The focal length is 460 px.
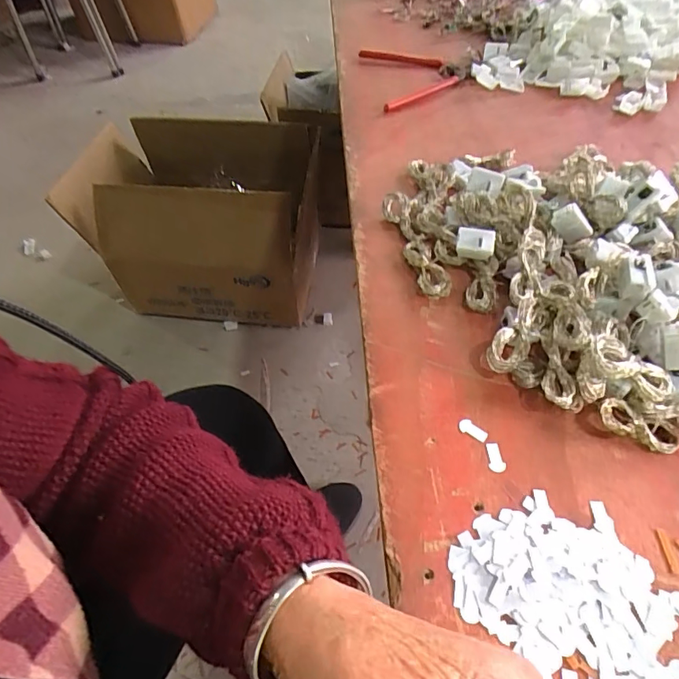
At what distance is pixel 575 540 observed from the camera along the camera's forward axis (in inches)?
9.64

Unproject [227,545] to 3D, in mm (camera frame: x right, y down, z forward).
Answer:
(-47, 87, 194)

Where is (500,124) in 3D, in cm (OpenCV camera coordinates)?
(17.1, -22.9, 49.3)

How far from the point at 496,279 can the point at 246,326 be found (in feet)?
2.480

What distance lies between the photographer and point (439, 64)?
563 mm

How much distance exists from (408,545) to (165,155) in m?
1.036

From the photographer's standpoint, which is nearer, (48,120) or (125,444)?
(125,444)

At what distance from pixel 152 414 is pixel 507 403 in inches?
8.80

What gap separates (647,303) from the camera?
0.941ft

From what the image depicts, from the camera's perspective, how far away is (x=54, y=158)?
1.322 metres

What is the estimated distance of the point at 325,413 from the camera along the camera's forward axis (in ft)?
2.965

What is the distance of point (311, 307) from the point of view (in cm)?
106.6

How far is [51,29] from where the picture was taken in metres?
1.961

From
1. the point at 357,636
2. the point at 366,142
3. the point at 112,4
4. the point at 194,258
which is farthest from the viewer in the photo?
the point at 112,4

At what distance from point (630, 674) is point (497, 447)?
0.117 m

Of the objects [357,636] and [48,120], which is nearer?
[357,636]

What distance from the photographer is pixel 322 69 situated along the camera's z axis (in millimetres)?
1030

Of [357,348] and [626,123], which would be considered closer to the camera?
[626,123]

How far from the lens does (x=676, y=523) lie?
0.828 feet

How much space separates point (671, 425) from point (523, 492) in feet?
0.334

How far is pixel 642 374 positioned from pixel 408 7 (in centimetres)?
63.8

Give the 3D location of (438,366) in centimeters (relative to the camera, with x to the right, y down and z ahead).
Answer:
(6.7, 1.8, 31.4)

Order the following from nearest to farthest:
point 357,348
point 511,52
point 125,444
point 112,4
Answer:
point 125,444
point 511,52
point 357,348
point 112,4
